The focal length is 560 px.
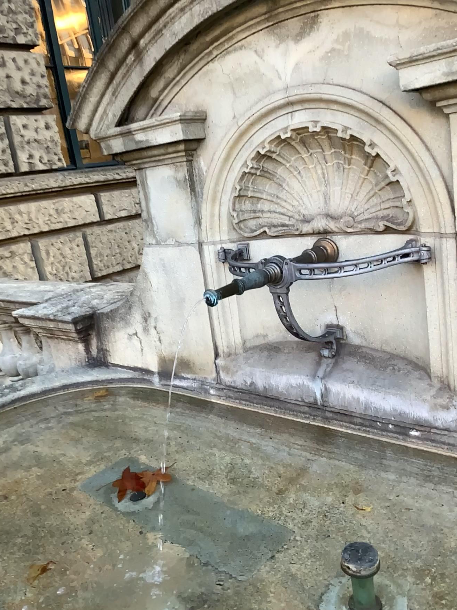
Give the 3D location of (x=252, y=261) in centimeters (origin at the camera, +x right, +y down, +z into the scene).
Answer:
(8, -14, 179)

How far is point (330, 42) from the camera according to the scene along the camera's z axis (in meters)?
1.50

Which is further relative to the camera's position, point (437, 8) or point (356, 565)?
point (437, 8)

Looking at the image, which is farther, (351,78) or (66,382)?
(66,382)

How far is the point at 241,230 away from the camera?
1.95 m

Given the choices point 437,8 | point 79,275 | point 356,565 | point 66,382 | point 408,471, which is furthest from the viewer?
point 79,275

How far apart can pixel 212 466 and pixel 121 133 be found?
1311 mm

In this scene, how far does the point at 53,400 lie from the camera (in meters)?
2.47

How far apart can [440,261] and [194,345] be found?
1.01 metres

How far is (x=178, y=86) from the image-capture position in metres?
1.88

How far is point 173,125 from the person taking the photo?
1.87 m

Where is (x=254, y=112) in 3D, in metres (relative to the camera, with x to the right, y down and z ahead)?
(0.08, -0.60, 1.73)

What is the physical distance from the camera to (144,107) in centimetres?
199

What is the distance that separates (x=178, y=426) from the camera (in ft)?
7.39

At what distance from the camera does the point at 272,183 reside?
6.08ft

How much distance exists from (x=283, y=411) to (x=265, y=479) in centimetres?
28

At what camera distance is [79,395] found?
98.2 inches

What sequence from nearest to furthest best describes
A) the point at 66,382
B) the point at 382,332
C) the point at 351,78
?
the point at 351,78 < the point at 382,332 < the point at 66,382

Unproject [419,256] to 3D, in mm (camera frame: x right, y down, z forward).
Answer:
(518, -131, 1504)

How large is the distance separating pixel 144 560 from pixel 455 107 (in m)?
1.29

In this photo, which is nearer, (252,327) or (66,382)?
(252,327)

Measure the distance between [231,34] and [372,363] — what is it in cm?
111

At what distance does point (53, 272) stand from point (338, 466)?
11.8 feet
